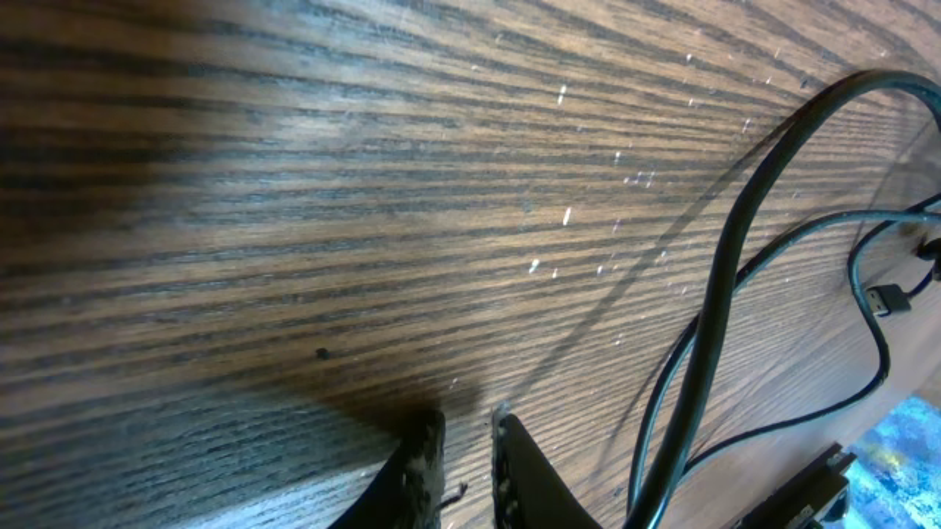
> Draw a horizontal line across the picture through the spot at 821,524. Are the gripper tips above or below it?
above
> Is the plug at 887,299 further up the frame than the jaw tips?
yes
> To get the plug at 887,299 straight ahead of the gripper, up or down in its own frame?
down
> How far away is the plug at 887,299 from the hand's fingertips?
around 28.3 cm
